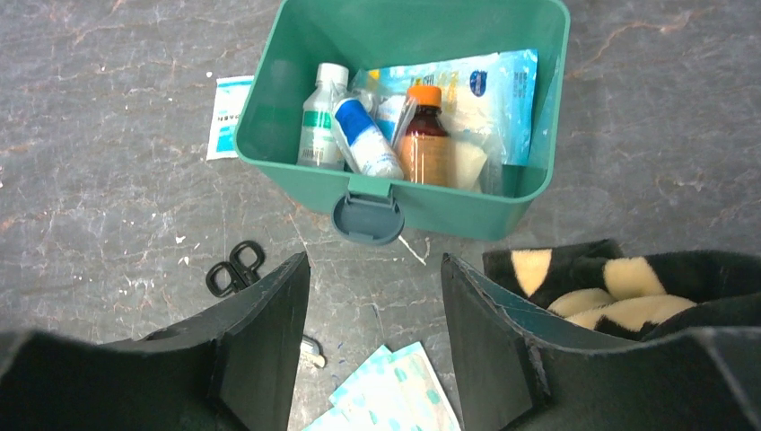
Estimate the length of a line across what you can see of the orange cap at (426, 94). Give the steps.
Real size ≈ 2.7 cm
Endpoints: (407, 92), (441, 97)
Apparent size = √((441 − 407)² + (97 − 92)²) = 34 px
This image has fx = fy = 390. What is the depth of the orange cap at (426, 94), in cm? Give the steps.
Depth = focal length × real size ÷ apparent size = 390 × 2.7 ÷ 34 = 31.0 cm
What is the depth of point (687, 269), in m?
0.234
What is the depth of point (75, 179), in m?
0.451
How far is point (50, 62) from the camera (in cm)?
51.8
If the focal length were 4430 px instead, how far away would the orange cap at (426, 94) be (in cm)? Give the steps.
Depth = focal length × real size ÷ apparent size = 4430 × 2.7 ÷ 34 = 351.8 cm
